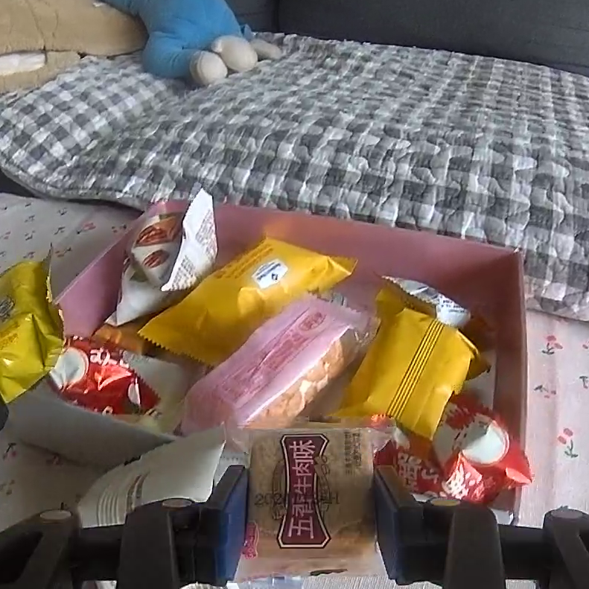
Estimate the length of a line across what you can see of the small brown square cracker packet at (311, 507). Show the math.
Real span ≈ 3.9 cm
Edge pixels: (310, 574), (313, 425)
Span in pixels = sqrt((313 - 310)^2 + (574 - 425)^2) = 149 px
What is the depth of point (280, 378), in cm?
24.4
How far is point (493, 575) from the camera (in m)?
0.070
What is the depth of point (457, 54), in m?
0.699
